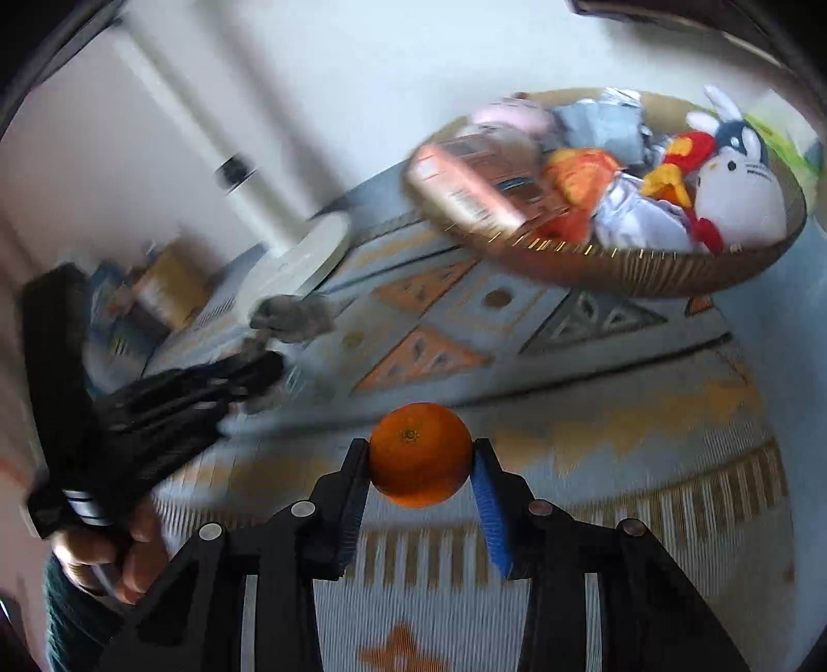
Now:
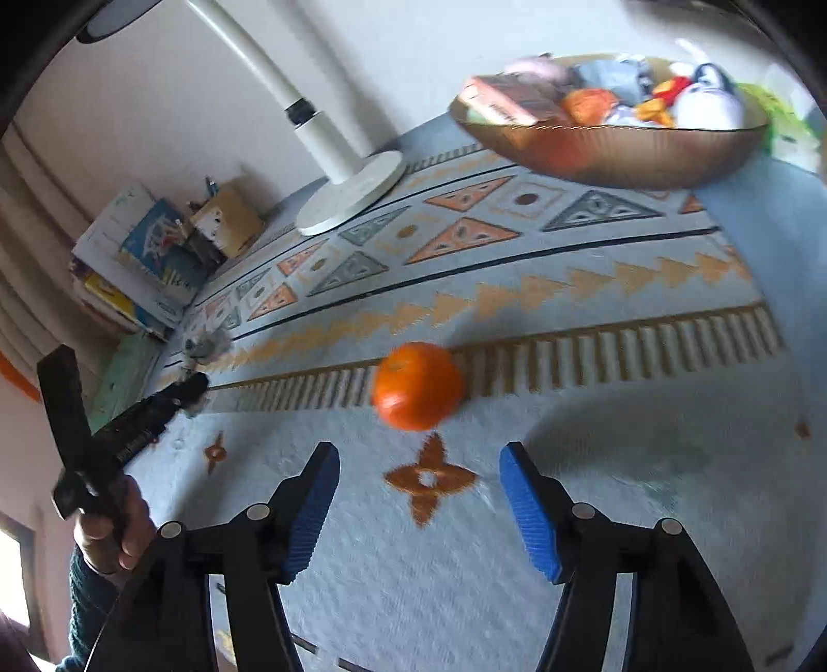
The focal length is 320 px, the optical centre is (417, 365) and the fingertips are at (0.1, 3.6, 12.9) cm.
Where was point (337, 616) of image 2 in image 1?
out of view
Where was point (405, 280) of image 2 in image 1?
[353, 418]
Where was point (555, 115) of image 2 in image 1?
[543, 203]
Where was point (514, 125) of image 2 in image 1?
[489, 230]
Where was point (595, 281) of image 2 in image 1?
[584, 440]
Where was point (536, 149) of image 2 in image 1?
[515, 257]
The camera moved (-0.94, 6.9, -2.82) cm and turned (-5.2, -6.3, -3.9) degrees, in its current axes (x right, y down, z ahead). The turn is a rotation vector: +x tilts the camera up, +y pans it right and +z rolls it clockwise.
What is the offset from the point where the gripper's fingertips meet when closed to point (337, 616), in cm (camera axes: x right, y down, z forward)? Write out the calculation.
Match in image 1: out of view, so can't triangulate
Depth by eye ≈ 11.4 cm
Right of the camera ≈ -3.8 cm
Down from the camera ≈ 11.9 cm
From the fingertips = (right, down, depth) − fingertips = (-3.8, 11.9, 11.4) − (0.1, 3.6, 12.9) = (-3.9, 8.3, -1.5) cm
Would the fingertips close on that exact spot? no
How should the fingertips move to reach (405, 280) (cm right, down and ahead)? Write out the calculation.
Match in image 1: (353, 418)
Lens distortion: small
Without the rotation = (353, 418) rotated by (5.2, 6.3, 3.9) degrees = (387, 385)
Shift in y = 385 − 280 = 105 px
Pixels from centre = 385 − 365 = 20 px
Depth = (focal length × move down − pixels from centre × move ahead) ÷ shift = (320 × 6.9 − 20 × (-2.82)) ÷ 105 = (2208 − (-56.4)) ÷ 105 = 2264.4 ÷ 105 = 21.6 cm
Right of the camera ≈ -0.8 cm
Down from the camera ≈ -5.9 cm
From the fingertips = (right, down, depth) − fingertips = (-0.8, -5.9, 21.6) − (0.1, 3.6, 12.9) = (-0.9, -9.5, 8.7) cm
Would the fingertips close on that exact spot? no
